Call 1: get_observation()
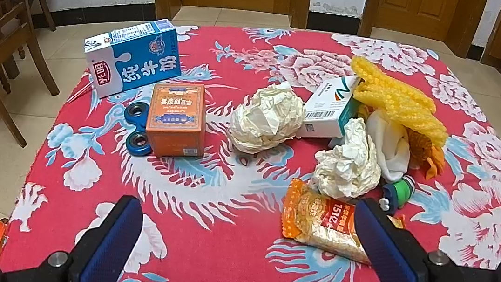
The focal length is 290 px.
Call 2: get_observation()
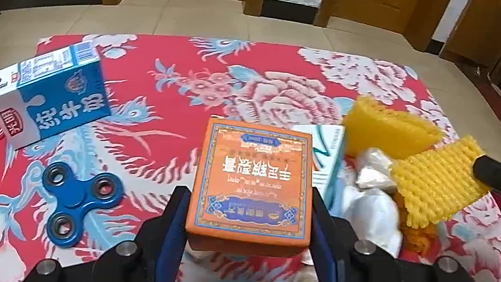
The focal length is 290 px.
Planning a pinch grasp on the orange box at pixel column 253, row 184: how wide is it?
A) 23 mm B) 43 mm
B)
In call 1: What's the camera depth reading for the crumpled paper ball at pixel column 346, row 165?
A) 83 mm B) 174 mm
B)
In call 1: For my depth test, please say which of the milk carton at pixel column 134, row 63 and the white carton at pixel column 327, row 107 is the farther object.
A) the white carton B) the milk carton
B)
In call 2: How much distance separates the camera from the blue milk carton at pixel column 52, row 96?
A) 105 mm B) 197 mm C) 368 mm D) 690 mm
B)
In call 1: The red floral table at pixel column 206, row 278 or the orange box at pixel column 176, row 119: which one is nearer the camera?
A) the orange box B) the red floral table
B)
